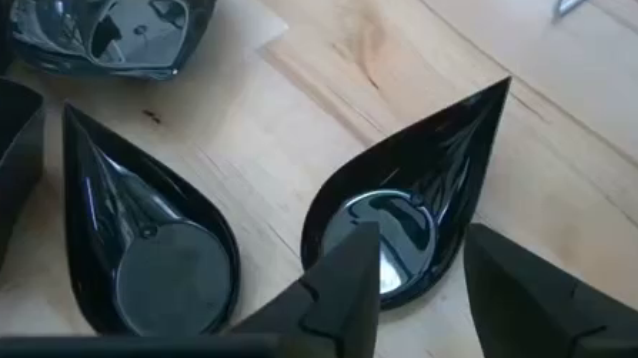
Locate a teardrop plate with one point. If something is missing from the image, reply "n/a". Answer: column 407, row 188
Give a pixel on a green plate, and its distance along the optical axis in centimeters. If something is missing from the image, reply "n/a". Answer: n/a
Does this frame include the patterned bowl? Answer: No.
